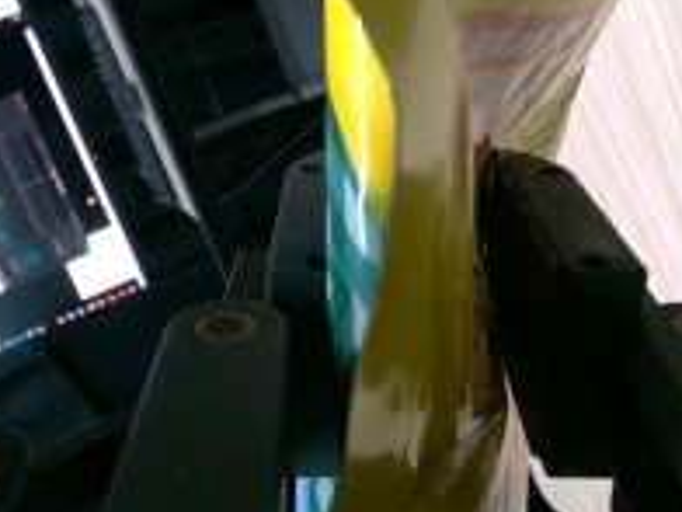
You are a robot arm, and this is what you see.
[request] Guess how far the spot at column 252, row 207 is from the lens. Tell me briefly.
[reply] I'd estimate 1.93m.
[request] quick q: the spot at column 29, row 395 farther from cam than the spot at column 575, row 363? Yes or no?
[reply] Yes
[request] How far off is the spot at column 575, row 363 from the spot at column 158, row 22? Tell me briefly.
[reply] Somewhere around 2.18m.
